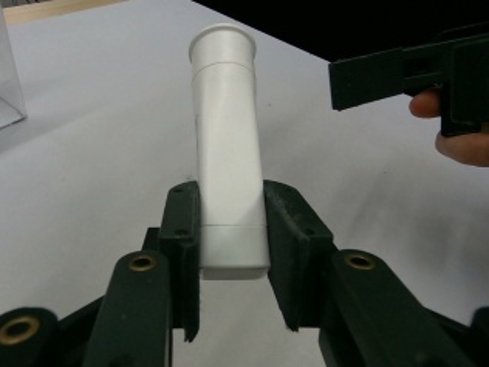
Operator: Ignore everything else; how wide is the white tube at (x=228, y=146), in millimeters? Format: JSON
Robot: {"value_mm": 18}
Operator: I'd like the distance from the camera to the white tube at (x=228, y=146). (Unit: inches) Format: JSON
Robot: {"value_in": 4}
